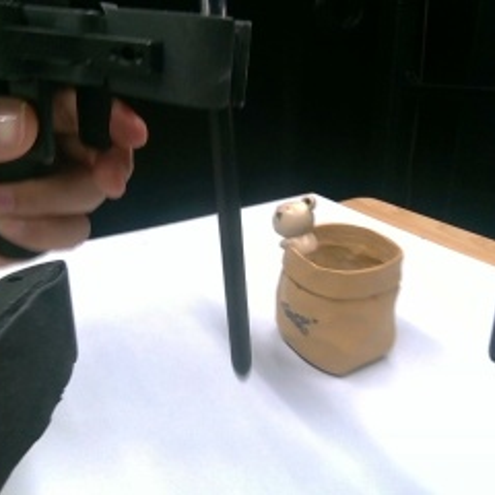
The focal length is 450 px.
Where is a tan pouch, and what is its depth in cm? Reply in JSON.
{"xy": [337, 298], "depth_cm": 26.6}
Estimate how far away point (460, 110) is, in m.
1.365
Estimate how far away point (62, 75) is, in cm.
13.9
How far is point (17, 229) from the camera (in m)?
0.194
